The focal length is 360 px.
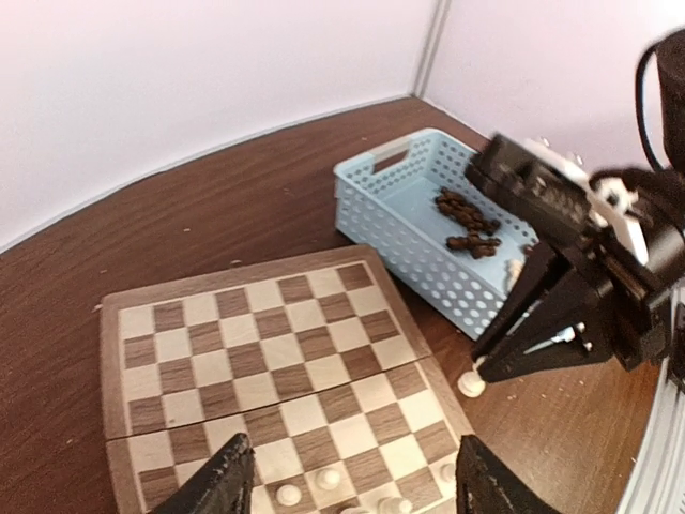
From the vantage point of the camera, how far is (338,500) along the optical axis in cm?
22.4

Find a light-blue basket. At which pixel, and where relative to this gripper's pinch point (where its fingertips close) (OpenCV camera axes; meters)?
[375, 203], offset (0.022, -0.117, 0.267)

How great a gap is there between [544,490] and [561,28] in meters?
0.75

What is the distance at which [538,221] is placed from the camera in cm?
12.8

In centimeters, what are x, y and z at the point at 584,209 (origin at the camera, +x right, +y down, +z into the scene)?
(9.4, -2.4, 12.5)

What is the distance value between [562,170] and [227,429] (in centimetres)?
26.8

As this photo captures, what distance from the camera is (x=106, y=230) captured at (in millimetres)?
375

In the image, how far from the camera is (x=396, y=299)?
0.35 meters

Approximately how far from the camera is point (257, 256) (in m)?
0.39

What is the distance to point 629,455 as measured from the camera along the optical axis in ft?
0.95

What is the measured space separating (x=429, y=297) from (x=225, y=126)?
415 mm

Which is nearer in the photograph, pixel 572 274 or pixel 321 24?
pixel 572 274

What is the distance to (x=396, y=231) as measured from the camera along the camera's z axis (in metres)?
0.36

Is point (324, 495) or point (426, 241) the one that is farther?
point (426, 241)

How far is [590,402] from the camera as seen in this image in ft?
1.09

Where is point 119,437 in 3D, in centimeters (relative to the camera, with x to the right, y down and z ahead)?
(-18.0, 13.1, 21.8)

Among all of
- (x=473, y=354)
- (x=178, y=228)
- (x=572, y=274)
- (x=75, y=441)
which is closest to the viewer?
(x=572, y=274)
